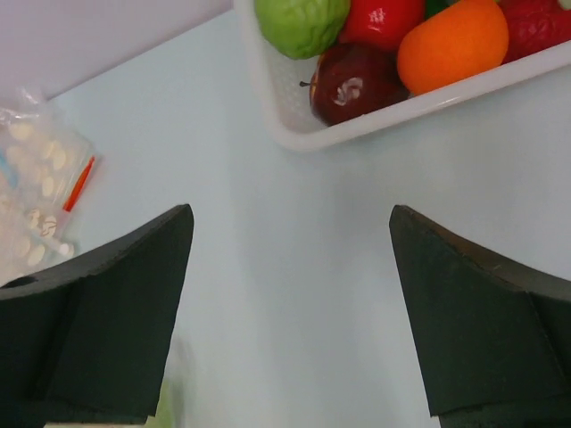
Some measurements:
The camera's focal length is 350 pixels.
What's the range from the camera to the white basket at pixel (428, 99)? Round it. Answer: 0.23 metres
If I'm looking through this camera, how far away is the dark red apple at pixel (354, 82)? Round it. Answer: 0.28 metres
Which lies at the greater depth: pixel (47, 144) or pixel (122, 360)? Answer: pixel (47, 144)
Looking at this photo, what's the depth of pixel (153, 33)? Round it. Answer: 0.46 metres
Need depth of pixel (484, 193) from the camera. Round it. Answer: 0.30 metres
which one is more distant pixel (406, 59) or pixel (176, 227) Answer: pixel (406, 59)
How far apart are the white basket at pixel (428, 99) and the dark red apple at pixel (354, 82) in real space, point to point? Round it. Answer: 0.07 metres
